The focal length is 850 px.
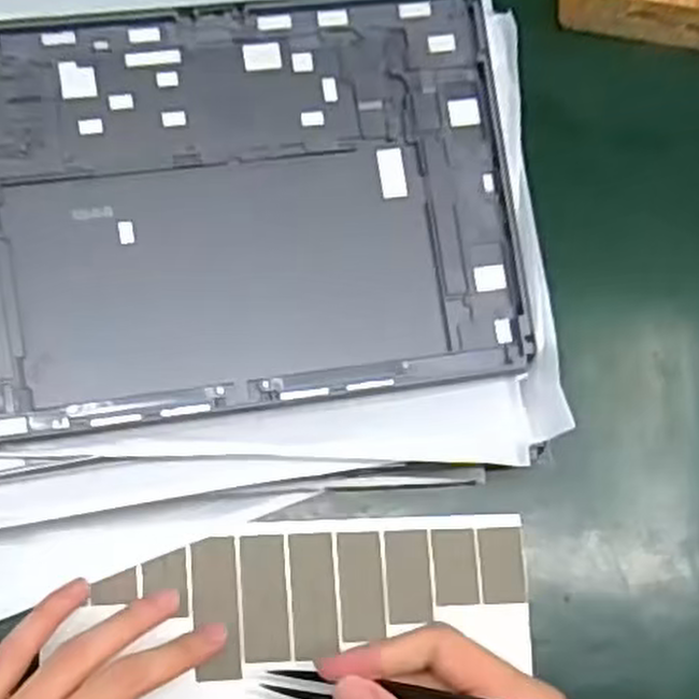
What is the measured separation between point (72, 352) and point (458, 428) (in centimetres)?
16.4

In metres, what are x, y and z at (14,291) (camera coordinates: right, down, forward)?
(-0.136, -0.023, 0.340)

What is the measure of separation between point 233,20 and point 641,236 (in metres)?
0.22

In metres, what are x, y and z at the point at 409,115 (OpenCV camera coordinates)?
(0.022, -0.095, 0.403)

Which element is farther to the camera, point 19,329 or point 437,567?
point 437,567

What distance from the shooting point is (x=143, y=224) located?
36.1 cm

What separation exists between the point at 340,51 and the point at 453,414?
0.16 metres

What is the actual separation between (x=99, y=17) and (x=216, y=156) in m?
0.07

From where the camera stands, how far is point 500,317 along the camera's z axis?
0.39 metres

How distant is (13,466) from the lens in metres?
0.32

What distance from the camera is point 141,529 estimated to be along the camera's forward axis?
0.35 metres

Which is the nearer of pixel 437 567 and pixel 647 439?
pixel 437 567

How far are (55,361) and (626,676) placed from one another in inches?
11.50

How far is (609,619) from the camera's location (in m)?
0.40

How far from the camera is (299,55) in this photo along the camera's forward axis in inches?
15.62

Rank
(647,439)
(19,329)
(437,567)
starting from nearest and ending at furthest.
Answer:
(19,329) → (437,567) → (647,439)

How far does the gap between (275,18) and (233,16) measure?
1.8cm

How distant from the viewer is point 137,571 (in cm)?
34.8

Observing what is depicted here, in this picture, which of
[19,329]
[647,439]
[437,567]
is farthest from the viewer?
[647,439]

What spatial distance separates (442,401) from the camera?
1.222 ft

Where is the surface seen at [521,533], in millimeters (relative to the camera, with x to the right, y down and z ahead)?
(78, 87, 397)

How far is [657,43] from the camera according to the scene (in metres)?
0.49
